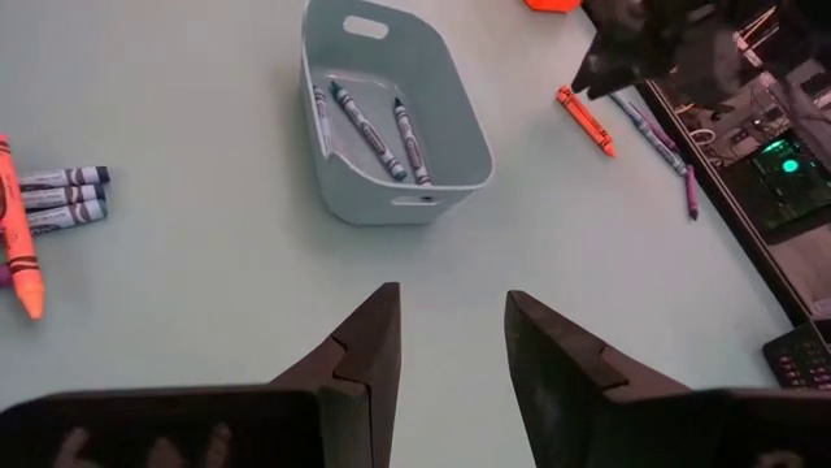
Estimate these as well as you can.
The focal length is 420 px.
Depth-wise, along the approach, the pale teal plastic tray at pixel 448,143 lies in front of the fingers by 8.2 in.
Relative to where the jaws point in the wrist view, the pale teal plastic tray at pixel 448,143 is 0.4 in up.
